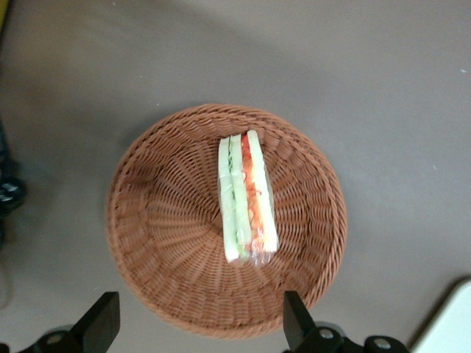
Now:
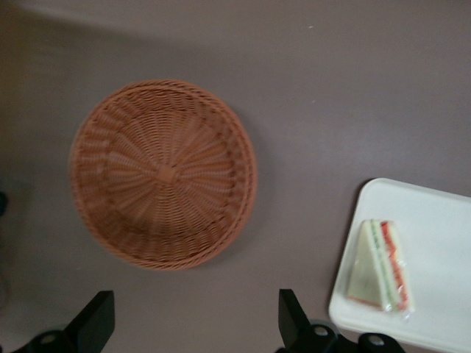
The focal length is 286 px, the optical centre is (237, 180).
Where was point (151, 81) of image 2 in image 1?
[235, 108]
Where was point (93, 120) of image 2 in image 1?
[149, 142]
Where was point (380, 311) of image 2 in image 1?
out of view
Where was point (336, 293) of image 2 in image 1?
out of view
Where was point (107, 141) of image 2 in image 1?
[159, 166]
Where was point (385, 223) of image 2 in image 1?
out of view
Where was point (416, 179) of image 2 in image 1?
out of view
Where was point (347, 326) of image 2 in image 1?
out of view
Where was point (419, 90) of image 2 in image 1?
out of view
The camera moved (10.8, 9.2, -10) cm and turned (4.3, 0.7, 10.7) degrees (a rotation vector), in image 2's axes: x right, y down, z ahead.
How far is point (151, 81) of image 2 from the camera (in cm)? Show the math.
Match in image 1: (235, 108)
Lens distortion: small
Without the rotation = (235, 108) rotated by (-4.3, -0.7, -10.7) degrees = (220, 132)
Shift in x = 220 - 151 = 69 px
Pixels from centre = 220 - 237 = -17 px
Depth = (focal length * move right - pixels from centre * move ahead) / shift = (286 * 10.8 - (-17) * (-10)) / 69 = (3088.8 - 170) / 69 = 2918.8 / 69 = 42.3 cm
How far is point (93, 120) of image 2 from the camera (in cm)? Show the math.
Match in image 1: (149, 142)
Lens distortion: small
Without the rotation = (149, 142) rotated by (-4.3, -0.7, -10.7) degrees = (142, 181)
Shift in y = 181 - 120 = 61 px
Pixels from centre = 181 - 180 = 1 px
Depth = (focal length * move down - pixels from centre * move ahead) / shift = (286 * 9.2 - 1 * (-10)) / 61 = (2631.2 - (-10)) / 61 = 2641.2 / 61 = 43.3 cm
